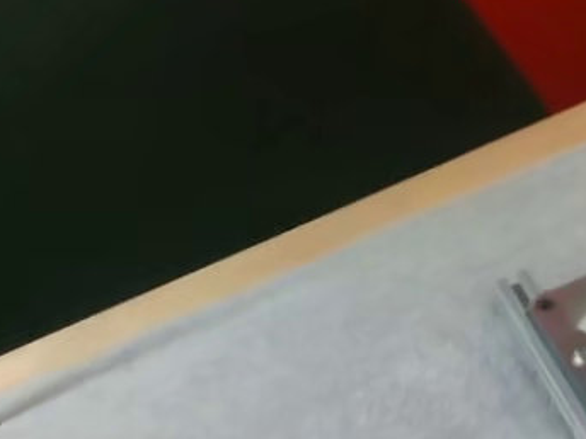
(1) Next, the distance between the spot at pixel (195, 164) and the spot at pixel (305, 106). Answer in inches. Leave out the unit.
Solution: 4.9
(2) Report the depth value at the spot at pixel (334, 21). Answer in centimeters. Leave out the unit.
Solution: 99.7
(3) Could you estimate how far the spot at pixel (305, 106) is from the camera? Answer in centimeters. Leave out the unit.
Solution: 103.7
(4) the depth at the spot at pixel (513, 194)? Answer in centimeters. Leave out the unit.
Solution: 70.9
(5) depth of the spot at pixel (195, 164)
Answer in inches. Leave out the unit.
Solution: 40.9
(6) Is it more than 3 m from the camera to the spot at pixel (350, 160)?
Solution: no
